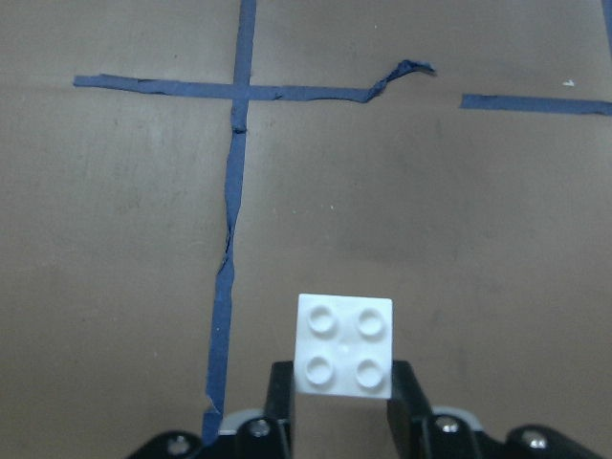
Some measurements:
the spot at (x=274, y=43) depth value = 282 millimetres.
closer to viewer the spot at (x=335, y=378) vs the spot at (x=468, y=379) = The spot at (x=335, y=378).
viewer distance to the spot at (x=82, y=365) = 230 millimetres.
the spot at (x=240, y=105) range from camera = 271 millimetres.
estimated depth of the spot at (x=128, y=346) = 233 millimetres.
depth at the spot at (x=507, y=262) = 248 millimetres.
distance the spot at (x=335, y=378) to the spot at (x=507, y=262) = 150 millimetres.
